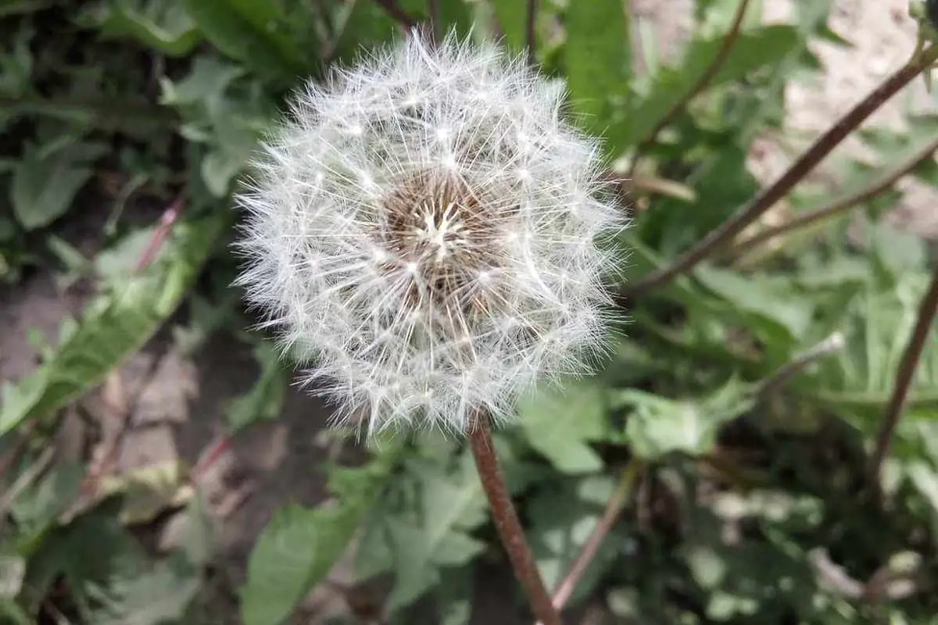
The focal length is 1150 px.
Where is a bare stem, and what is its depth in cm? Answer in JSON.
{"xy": [596, 536], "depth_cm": 21.4}
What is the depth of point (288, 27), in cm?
22.9
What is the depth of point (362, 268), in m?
0.158
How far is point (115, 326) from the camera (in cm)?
22.9
